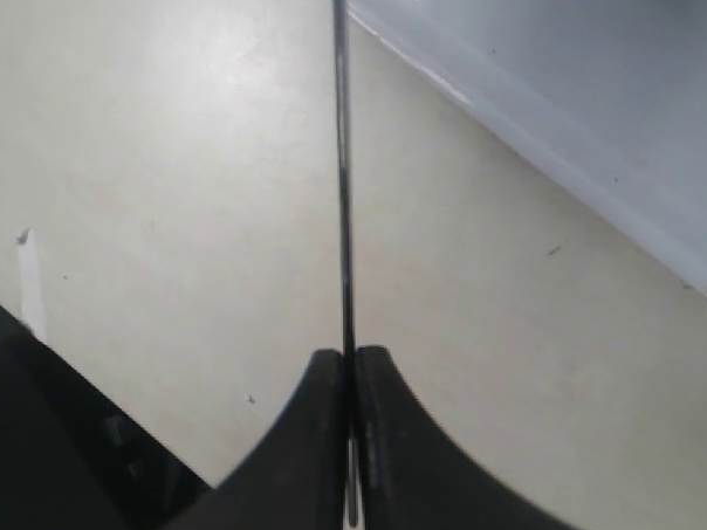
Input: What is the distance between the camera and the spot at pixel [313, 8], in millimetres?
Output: roughly 236 mm
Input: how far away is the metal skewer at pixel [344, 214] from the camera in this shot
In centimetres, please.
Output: roughly 23.2 cm
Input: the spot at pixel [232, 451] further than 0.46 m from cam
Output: no
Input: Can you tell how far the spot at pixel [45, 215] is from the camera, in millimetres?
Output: roughly 332 mm
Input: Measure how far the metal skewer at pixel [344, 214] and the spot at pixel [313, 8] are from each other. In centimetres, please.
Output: roughly 8.7 cm
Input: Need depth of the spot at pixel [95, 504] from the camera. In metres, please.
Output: roughly 0.364 m
